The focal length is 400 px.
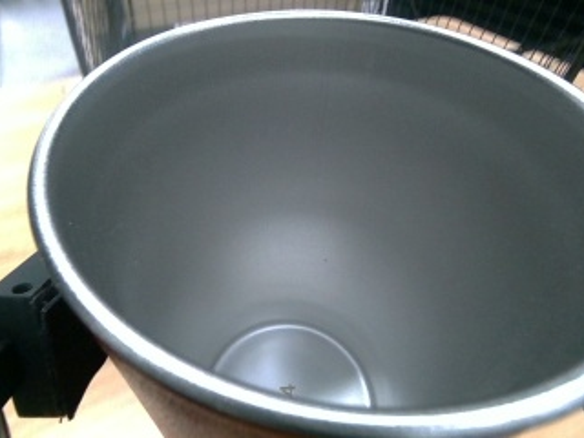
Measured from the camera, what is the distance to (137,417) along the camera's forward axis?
17.7 cm

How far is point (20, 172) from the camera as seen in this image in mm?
296

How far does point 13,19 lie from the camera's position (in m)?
2.25

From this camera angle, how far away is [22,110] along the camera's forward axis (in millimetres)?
362

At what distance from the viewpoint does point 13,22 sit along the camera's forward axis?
7.228 feet

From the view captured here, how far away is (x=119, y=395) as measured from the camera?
183 mm

